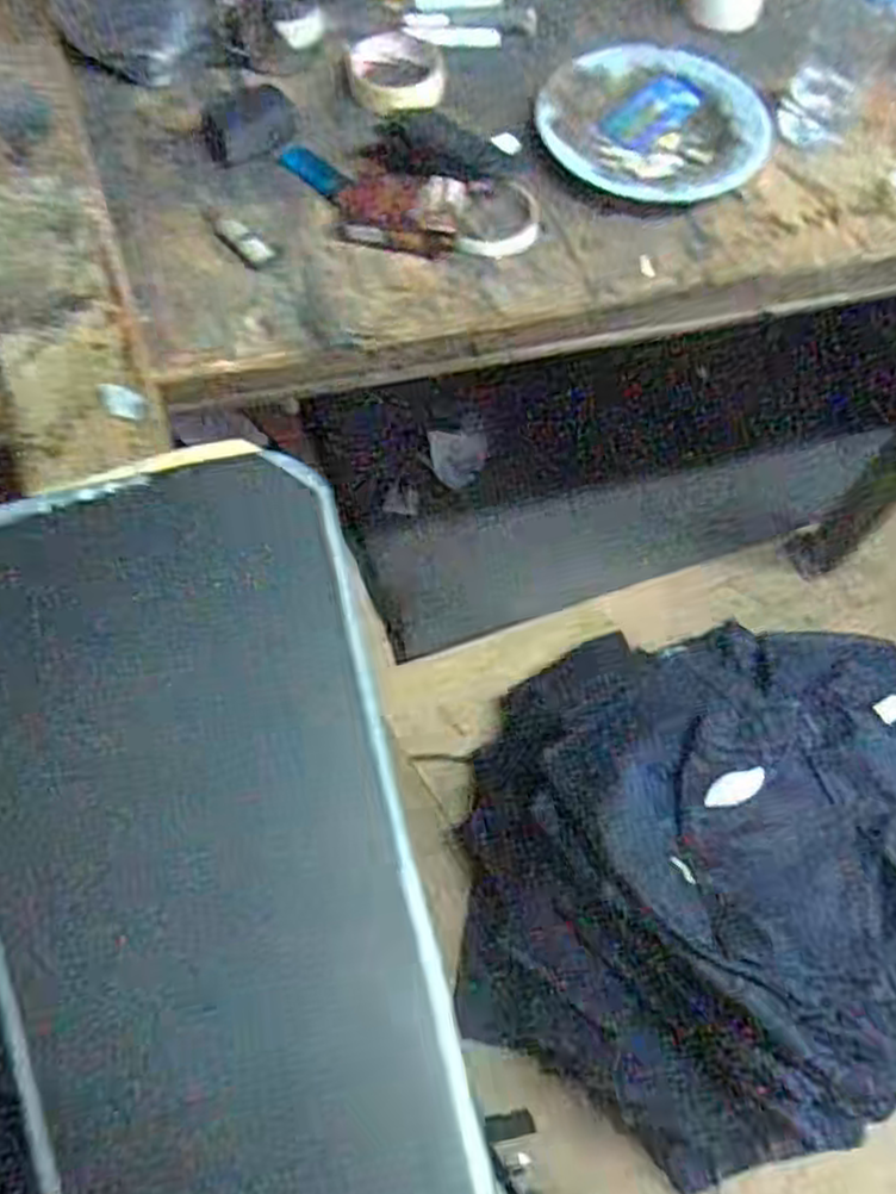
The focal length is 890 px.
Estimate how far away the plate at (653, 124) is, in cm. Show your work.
Endpoints: (533, 105), (772, 145)
Actual size ≈ 21.2 cm
Size in pixels = √((772 - 533)² + (145 - 105)²) = 242 px
Distance = focal length · actual size / size in pixels = 890 · 21.2 / 242 = 78.0 cm
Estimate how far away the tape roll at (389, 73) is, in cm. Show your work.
Endpoints: (346, 73), (445, 73)
Actual size ≈ 9.0 cm
Size in pixels = 445 - 346 = 99 px
Distance = focal length · actual size / size in pixels = 890 · 9.0 / 99 = 80.9 cm
